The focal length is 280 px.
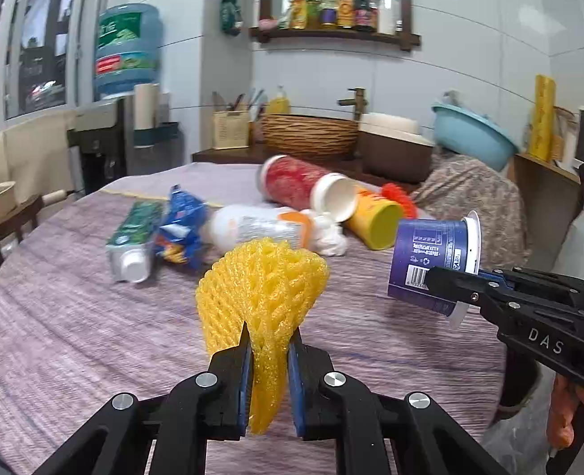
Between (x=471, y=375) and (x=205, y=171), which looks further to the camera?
(x=205, y=171)

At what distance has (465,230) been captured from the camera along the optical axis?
0.530 feet

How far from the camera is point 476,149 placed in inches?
27.21

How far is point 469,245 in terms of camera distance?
15.3cm

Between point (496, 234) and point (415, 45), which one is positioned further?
point (415, 45)

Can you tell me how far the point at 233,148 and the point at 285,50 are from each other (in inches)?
22.81

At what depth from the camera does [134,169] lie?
87.3 cm

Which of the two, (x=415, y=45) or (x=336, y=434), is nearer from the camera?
(x=336, y=434)

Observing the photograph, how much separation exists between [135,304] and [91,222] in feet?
0.841

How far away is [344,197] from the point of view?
360 mm

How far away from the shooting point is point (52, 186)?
2.601 feet

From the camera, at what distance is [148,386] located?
0.159 meters

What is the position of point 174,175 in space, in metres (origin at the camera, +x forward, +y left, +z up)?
(0.605, 0.277, 0.154)

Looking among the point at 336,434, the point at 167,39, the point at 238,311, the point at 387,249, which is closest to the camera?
the point at 336,434

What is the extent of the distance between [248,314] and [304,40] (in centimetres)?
134.3

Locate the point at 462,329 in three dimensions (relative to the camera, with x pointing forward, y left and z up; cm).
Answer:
(23.8, -18.3, -9.2)

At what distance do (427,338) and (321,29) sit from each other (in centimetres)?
121.2

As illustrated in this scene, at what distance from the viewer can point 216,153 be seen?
0.958m

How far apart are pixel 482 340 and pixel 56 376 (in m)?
0.405

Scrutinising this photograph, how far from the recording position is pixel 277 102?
1157 mm

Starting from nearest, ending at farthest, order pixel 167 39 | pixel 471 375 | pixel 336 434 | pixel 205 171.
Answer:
pixel 336 434
pixel 471 375
pixel 205 171
pixel 167 39

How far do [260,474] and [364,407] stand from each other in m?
0.113

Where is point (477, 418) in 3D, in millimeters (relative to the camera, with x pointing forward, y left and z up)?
(146, -155, -140)
